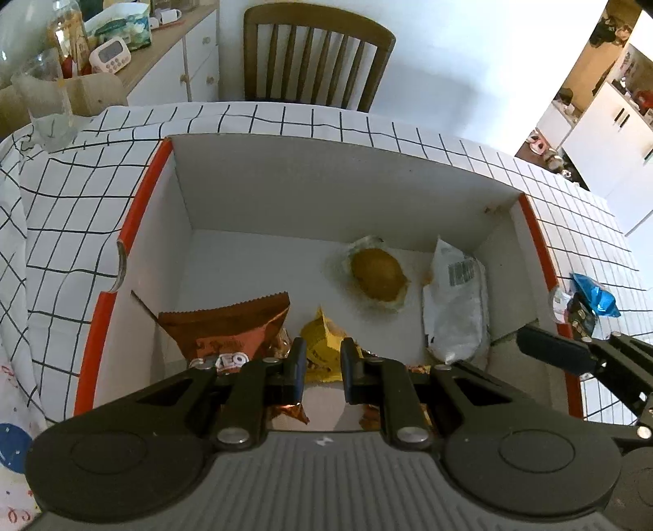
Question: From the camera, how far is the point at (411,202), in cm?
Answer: About 22.6 centimeters.

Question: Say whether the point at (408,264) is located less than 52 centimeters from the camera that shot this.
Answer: yes

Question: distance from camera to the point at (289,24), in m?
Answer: Maybe 0.670 meters.

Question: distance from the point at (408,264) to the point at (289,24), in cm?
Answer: My estimate is 83.8 centimeters.

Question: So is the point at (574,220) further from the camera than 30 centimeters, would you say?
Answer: yes

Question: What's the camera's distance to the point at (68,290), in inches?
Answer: That's 8.1 inches.

